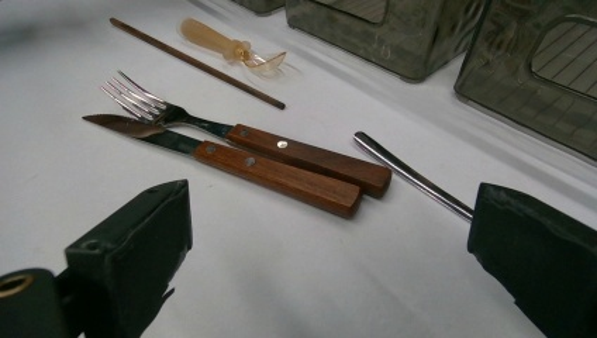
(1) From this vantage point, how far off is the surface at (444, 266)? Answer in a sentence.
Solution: That's 131 mm.
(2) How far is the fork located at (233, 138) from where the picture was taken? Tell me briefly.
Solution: Around 182 mm.
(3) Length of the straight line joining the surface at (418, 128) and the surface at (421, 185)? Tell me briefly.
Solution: Close to 44 mm.
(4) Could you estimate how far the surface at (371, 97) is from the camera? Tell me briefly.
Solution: Around 210 mm.
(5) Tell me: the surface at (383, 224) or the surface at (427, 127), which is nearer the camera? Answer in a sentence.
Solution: The surface at (383, 224) is the nearer one.
